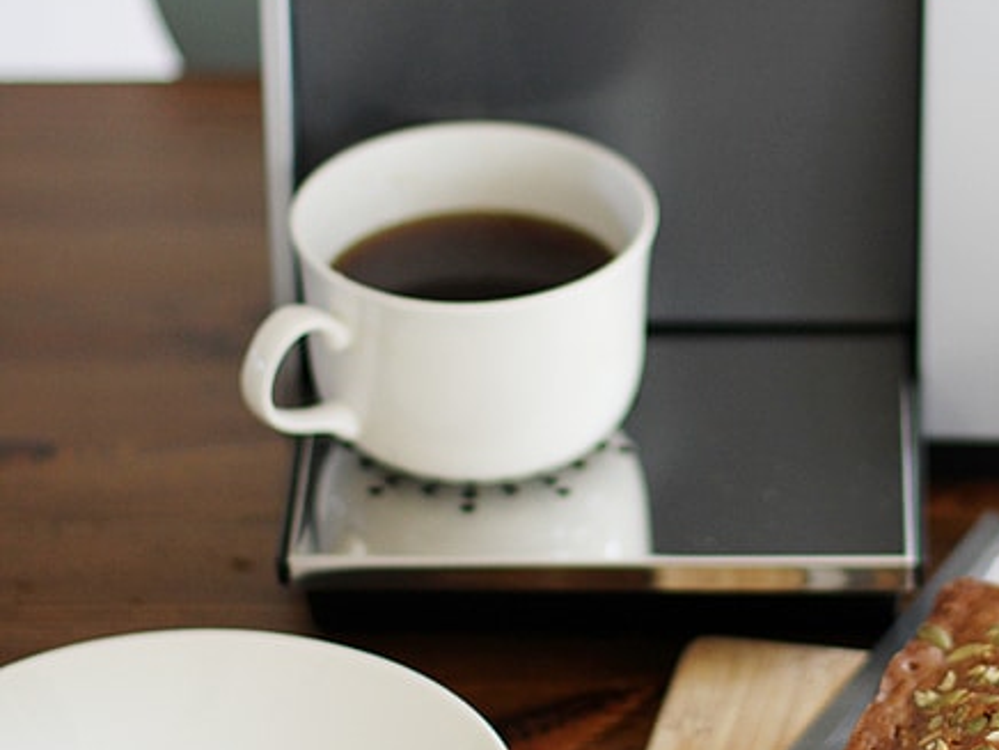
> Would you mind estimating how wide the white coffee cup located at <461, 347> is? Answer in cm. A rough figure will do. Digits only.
10
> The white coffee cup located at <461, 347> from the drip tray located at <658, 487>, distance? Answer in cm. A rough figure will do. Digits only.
8
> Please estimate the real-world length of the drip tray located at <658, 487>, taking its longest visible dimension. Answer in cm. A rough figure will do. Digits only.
18
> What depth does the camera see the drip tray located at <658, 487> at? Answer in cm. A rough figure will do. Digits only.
104
